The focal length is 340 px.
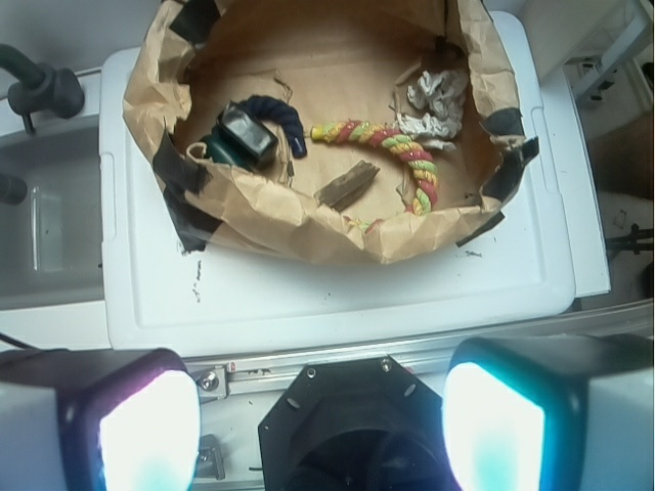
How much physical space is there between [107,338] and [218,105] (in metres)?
0.231

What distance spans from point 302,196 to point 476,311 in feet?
0.646

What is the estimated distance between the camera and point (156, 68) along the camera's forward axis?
20.5 cm

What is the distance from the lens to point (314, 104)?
0.305 m

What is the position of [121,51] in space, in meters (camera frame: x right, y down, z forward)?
(-0.187, -0.196, 0.313)

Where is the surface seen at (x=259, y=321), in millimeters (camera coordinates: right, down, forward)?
(-44, 61, 287)

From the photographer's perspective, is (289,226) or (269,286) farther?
(269,286)

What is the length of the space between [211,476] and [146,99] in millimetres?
291

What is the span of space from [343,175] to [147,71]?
16.4cm

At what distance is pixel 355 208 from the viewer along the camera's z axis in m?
0.295

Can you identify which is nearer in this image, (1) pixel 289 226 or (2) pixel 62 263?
(1) pixel 289 226

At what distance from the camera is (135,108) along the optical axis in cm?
20.3

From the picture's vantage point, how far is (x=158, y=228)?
0.972ft

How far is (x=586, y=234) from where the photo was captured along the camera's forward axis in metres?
0.289

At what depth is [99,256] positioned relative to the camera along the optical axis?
0.299 m

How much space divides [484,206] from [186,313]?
0.242 meters

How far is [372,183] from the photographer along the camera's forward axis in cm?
29.6

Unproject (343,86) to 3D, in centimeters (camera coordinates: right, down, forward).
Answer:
(3.0, -15.1, 30.6)

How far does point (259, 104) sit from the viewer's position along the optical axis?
0.938 ft

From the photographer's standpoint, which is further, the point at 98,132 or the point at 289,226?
the point at 98,132

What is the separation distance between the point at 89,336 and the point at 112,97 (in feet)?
0.732
